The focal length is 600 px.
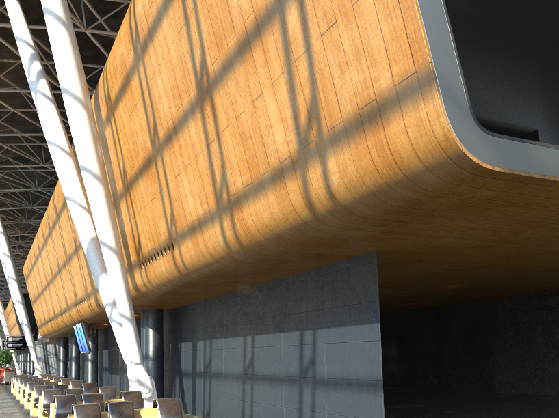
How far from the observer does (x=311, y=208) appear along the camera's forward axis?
22.8ft

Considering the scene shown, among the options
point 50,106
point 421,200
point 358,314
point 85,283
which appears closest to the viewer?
point 421,200

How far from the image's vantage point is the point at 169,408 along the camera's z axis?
33.4 ft

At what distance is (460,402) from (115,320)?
9.88 meters

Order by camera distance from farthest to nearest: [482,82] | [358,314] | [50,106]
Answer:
[50,106] > [482,82] > [358,314]

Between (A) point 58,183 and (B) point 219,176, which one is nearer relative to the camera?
(B) point 219,176

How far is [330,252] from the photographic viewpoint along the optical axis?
875 centimetres

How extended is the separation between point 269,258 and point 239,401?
517 centimetres

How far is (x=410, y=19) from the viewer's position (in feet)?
16.5

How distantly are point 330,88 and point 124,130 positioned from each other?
7647 mm

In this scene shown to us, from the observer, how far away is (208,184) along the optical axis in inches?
371

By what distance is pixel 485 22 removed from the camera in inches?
530

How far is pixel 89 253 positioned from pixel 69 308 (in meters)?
10.4

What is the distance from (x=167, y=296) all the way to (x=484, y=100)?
8571 millimetres

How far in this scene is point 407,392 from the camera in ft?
69.9

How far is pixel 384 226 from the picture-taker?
7051mm

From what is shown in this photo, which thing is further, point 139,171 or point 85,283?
point 85,283

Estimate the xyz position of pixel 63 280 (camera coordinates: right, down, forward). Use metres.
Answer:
(-8.93, 2.97, 25.16)

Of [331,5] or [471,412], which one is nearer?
[331,5]

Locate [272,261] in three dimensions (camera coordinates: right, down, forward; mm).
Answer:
(-108, 823, 9464)

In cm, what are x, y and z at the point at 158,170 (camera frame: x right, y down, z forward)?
(-223, -69, 1143)

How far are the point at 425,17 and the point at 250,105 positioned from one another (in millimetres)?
3148

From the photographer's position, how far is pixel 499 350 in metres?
19.9
